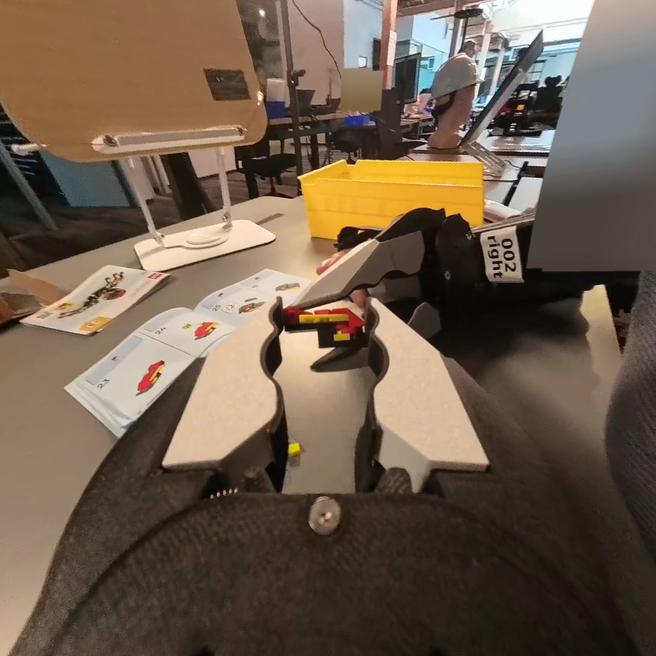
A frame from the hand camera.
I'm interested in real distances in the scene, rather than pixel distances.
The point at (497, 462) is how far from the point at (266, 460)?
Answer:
about 5.5 centimetres
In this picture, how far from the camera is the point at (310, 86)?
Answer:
about 486.6 centimetres
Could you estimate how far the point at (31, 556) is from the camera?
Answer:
about 15.1 centimetres
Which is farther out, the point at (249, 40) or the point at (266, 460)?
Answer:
the point at (249, 40)
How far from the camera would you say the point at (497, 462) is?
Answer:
about 6.3 centimetres
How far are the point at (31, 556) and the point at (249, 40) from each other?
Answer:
about 651.3 centimetres
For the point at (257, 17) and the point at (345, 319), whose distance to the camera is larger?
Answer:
the point at (257, 17)
